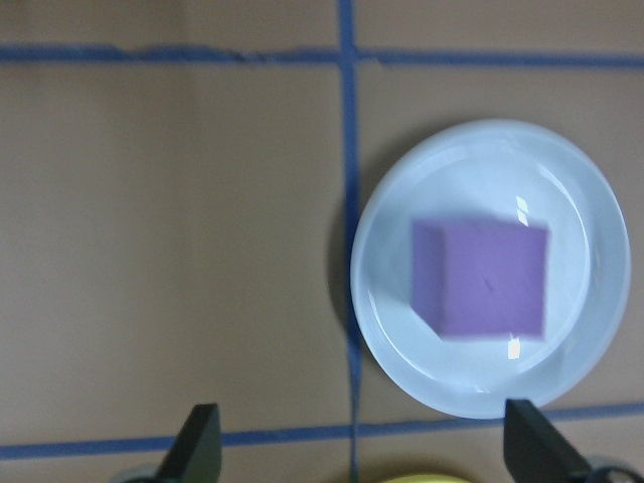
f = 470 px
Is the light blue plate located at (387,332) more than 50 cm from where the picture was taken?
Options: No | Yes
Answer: No
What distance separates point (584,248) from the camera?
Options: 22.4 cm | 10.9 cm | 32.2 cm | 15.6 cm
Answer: 32.2 cm
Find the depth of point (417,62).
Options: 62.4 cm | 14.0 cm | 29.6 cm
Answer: 29.6 cm
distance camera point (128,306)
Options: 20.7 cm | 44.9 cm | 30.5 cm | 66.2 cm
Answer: 30.5 cm
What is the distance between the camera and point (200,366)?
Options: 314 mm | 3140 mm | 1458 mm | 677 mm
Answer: 314 mm
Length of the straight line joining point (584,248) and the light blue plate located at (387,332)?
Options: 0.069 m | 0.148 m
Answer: 0.148 m
